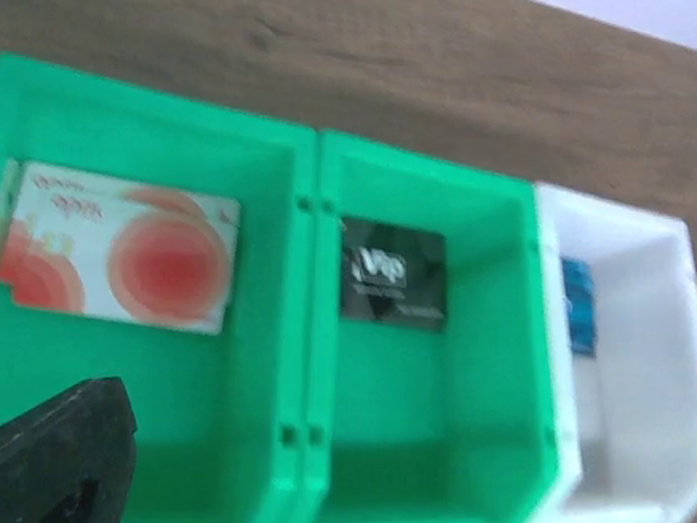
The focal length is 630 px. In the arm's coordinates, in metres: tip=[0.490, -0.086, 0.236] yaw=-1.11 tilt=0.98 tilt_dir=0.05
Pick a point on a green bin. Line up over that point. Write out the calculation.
Green bin: pixel (218, 402)
Going straight down, the gripper lands at: (159, 452)
Error right in the image ~ 0.022 m
Error up in the image ~ 0.022 m
Image right, in the arm's axes = (cos(yaw), sin(yaw)) = (cos(-1.11), sin(-1.11)) = (0.445, -0.896)
Image up, in the arm's axes = (-sin(yaw), cos(yaw)) = (0.896, 0.445)
Move = error right * image right + error up * image up = 0.022 * (0.445, -0.896) + 0.022 * (0.896, 0.445) = (0.030, -0.010) m
Target = tip + move = (0.490, -0.086) + (0.030, -0.010) = (0.520, -0.096) m
Distance to move = sqrt(0.030**2 + (-0.010)**2) = 0.032 m
Already lined up (within 0.02 m)? 0.032 >= 0.02, so no
